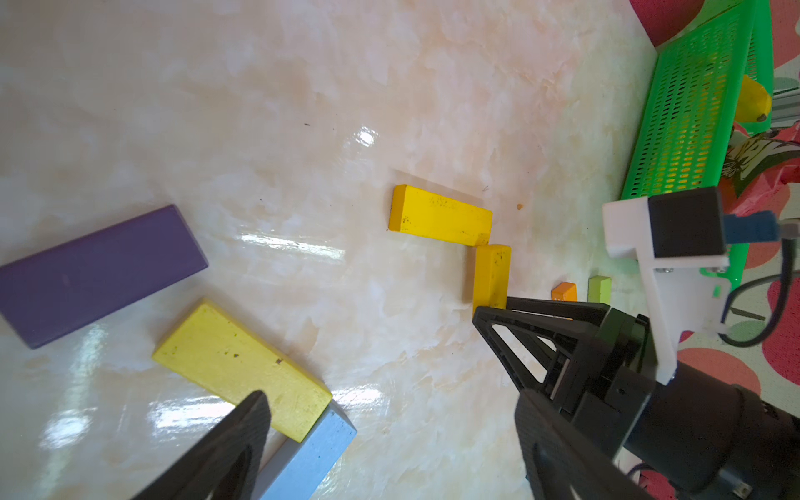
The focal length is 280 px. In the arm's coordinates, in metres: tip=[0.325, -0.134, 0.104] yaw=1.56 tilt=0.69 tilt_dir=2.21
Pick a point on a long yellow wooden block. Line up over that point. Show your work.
Long yellow wooden block: pixel (493, 256)
Spot straight below the gripper: (313, 324)
Gap right in the picture ≈ 0.134 m
Gap up in the picture ≈ 0.033 m
Picture right, in the arm's axes = (cos(yaw), sin(yaw)) = (cos(1.56), sin(1.56)) = (0.011, 1.000)
Picture up, in the arm's axes = (-sin(yaw), cos(yaw)) = (-1.000, 0.011)
Move = gap right · picture right + gap up · picture up = 0.134 · (0.011, 1.000) + 0.033 · (-1.000, 0.011) = (-0.032, 0.134) m
New position = tip + move = (0.325, -0.134) + (-0.032, 0.134) = (0.293, 0.000) m
Distance to move = √((-0.032)² + 0.134²) = 0.138 m
Lined up to begin with (within 0.02 m)? 0.138 ≥ 0.02, so no
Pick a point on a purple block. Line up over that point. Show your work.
Purple block: pixel (68, 285)
Spot straight below the gripper: (313, 324)
Gap right in the picture ≈ -0.095 m
Gap up in the picture ≈ 0.035 m
Picture right, in the arm's axes = (cos(yaw), sin(yaw)) = (cos(1.56), sin(1.56)) = (0.011, 1.000)
Picture up, in the arm's axes = (-sin(yaw), cos(yaw)) = (-1.000, 0.011)
Move = gap right · picture right + gap up · picture up = -0.095 · (0.011, 1.000) + 0.035 · (-1.000, 0.011) = (-0.036, -0.095) m
New position = tip + move = (0.325, -0.134) + (-0.036, -0.095) = (0.289, -0.229) m
Distance to move = √((-0.036)² + (-0.095)²) = 0.102 m
Lined up to begin with (within 0.02 m)? 0.102 ≥ 0.02, so no
